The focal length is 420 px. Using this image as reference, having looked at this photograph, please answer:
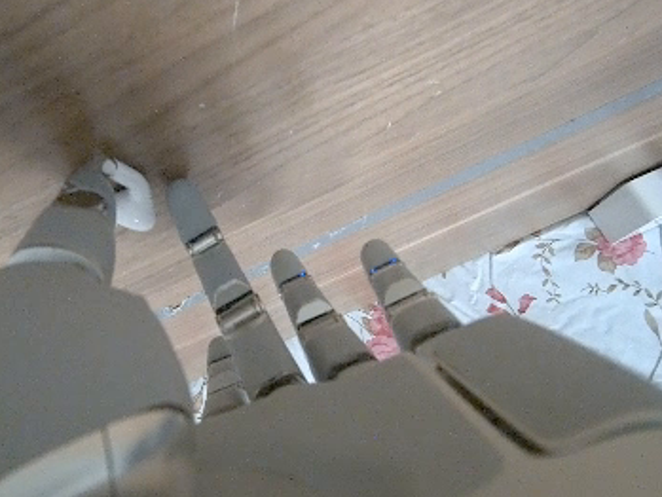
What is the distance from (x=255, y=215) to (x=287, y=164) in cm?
3.7

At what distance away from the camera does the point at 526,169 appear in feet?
1.162

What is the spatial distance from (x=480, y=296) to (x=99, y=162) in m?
0.500

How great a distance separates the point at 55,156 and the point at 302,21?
0.085m

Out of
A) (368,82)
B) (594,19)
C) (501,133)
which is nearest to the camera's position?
(368,82)

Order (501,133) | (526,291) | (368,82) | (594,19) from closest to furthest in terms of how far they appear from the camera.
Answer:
1. (368,82)
2. (594,19)
3. (501,133)
4. (526,291)

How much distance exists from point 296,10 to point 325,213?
136 millimetres

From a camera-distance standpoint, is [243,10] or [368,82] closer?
[243,10]

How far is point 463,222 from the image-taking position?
40.5 cm

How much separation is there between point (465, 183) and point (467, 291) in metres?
0.267

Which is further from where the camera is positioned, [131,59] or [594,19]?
[594,19]

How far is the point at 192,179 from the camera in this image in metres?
0.164

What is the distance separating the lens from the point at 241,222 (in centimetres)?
21.6

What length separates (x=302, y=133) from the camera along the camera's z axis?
0.176 metres

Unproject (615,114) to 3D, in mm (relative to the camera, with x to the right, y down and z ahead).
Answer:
(175, -78, 333)

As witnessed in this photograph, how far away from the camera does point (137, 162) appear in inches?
5.55

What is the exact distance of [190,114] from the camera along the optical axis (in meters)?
0.136

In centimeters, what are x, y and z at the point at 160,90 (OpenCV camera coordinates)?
(-5.2, -4.4, 12.2)

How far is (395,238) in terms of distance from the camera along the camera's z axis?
353mm

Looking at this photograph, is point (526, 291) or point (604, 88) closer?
point (604, 88)

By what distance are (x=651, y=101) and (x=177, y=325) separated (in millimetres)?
352

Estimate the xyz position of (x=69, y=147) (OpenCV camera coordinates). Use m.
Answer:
(-0.082, -0.030, 0.120)

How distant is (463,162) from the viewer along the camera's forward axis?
0.284m
